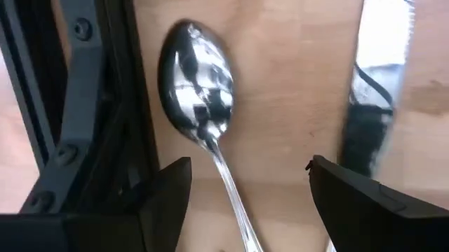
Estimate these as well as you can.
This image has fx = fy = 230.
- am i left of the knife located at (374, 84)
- Yes
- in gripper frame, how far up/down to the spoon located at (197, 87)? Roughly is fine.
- Up 4 centimeters
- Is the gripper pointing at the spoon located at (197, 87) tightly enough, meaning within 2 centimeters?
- No
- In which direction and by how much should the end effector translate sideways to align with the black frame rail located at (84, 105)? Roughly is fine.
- Left 7 centimeters
